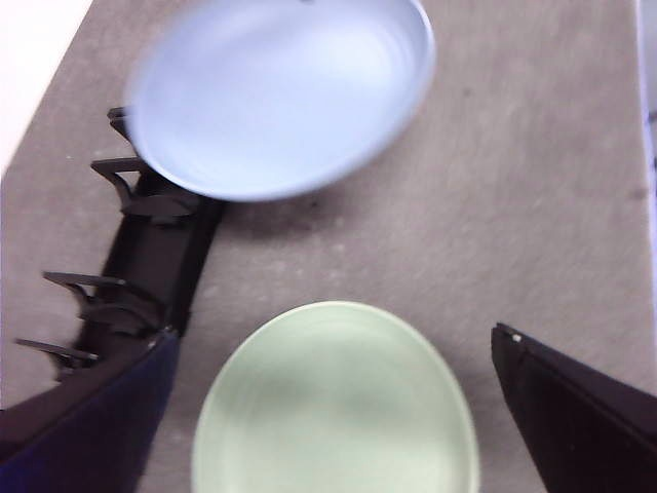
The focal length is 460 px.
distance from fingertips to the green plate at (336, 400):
219mm
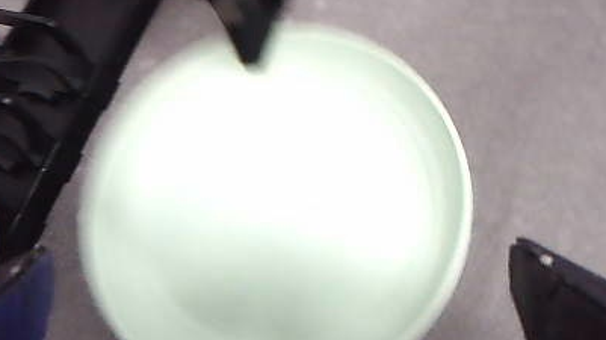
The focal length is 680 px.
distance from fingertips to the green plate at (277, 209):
220mm
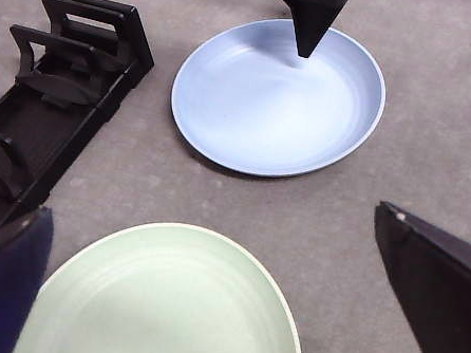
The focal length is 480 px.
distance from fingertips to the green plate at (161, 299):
253mm
